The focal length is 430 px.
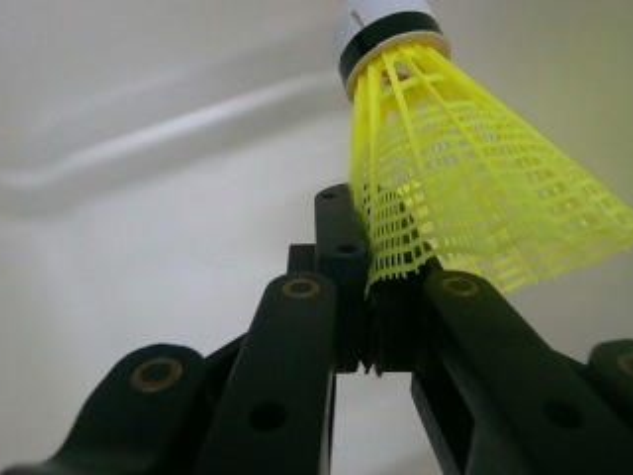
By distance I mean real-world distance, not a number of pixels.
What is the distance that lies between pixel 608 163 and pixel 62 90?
0.252 m

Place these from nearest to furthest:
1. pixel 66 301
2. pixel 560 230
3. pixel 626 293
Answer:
pixel 560 230
pixel 66 301
pixel 626 293

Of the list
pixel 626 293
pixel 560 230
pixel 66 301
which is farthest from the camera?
pixel 626 293

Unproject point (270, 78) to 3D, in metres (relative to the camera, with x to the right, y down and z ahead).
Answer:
(-0.020, -0.070, 0.188)

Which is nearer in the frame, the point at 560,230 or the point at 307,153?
the point at 560,230

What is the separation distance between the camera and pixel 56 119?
17.9 cm

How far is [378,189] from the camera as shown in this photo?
0.321ft

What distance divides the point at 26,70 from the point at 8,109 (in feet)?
0.059

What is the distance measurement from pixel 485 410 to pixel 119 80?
0.186m

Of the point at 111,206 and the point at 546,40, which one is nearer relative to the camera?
the point at 111,206

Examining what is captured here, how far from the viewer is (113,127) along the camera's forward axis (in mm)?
181

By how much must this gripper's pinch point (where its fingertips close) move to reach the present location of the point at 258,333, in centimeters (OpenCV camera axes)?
(-1.6, 2.0, -3.9)

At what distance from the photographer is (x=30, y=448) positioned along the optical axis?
0.576 ft

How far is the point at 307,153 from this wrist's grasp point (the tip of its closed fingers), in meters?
0.087

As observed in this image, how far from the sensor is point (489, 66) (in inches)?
8.02

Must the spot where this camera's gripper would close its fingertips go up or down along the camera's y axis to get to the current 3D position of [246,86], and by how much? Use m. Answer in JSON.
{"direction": "up", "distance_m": 0.061}

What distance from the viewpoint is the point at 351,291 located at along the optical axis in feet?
0.289

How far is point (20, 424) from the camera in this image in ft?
0.575

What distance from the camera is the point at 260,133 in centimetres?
18.7

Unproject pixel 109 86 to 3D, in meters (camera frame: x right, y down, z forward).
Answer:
(-0.087, -0.064, 0.181)

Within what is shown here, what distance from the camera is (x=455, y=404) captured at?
0.073 m

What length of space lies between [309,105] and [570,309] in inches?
6.10

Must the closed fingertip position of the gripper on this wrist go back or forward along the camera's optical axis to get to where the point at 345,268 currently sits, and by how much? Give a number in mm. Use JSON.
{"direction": "back", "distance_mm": 20}

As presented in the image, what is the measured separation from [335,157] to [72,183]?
0.362ft

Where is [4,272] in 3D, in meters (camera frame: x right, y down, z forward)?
(-0.126, 0.014, 0.175)

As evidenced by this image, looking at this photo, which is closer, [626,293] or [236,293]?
[236,293]

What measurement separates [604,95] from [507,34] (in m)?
0.057
